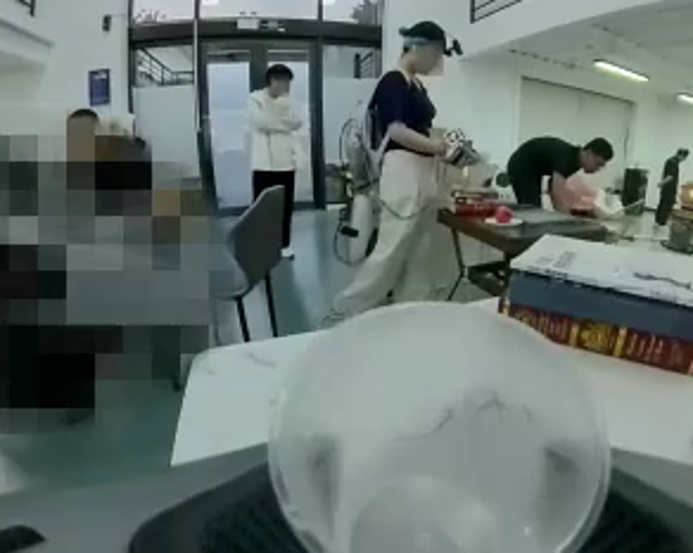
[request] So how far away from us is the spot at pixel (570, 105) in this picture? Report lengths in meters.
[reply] 4.744 meters.
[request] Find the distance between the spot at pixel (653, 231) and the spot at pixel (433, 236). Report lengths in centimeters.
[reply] 464.1 centimeters.
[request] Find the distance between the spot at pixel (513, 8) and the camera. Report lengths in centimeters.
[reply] 349.2 centimeters.
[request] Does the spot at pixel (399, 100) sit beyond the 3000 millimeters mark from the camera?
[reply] No.
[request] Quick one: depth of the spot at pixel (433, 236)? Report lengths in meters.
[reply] 1.859 meters.
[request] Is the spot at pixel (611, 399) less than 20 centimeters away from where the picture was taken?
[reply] No.
